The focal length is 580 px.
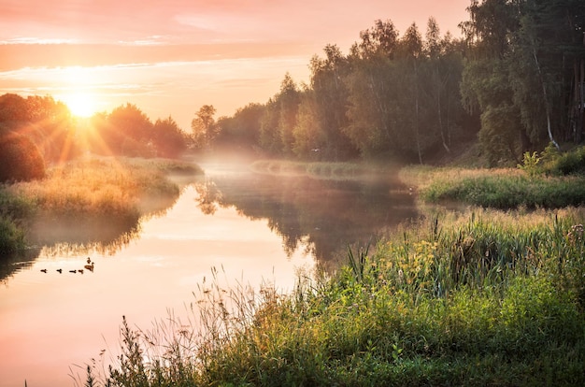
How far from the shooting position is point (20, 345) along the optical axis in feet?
32.7

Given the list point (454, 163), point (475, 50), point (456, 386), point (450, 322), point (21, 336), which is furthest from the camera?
point (454, 163)

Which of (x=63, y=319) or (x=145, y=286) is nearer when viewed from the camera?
(x=63, y=319)

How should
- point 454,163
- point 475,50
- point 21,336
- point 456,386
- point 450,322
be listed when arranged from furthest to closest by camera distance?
point 454,163 > point 475,50 > point 21,336 > point 450,322 > point 456,386

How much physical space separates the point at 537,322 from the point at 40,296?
1048 centimetres

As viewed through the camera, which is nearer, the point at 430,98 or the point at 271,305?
the point at 271,305

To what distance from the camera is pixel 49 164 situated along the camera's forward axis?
38094mm

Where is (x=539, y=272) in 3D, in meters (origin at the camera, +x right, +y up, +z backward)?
(3.64, -1.16, -8.49)

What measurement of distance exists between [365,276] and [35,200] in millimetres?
15045

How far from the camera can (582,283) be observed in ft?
26.7

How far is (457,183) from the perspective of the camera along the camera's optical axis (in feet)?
96.8

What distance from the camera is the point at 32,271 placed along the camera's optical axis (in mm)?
15188

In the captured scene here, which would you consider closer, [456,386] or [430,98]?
[456,386]

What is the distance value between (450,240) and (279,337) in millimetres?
6286

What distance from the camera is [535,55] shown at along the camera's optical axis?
118ft

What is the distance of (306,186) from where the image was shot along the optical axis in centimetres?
4584

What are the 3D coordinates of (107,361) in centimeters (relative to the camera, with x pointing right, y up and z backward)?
(-290, -264, -909)

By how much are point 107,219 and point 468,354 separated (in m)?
18.4

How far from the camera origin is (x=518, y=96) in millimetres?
37062

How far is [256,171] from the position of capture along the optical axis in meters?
75.3

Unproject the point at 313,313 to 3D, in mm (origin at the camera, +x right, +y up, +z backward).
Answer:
(346, -1974, -9492)

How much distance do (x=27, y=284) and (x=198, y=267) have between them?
14.4ft

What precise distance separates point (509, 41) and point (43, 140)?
3123 cm
